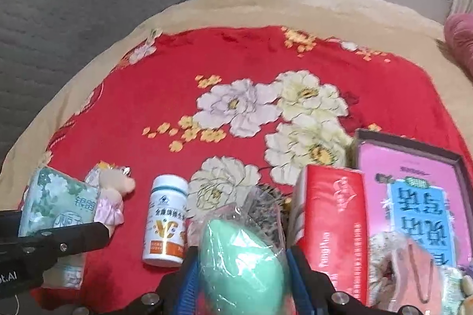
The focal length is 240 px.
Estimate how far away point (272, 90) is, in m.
0.442
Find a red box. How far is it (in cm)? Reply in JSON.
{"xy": [331, 234], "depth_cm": 20.2}
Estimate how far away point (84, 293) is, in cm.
25.7
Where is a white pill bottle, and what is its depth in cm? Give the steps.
Position in the image: (166, 222)
Edge pixels: (146, 218), (185, 223)
Span in the image = sqrt((185 - 146)^2 + (223 - 218)^2) = 39 px
Real span ≈ 4.7 cm
Depth = focal length * real span / span in the image = 240 * 4.7 / 39 = 28.9 cm
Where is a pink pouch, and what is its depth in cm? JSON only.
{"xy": [413, 276], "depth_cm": 19.5}
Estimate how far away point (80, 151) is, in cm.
38.3
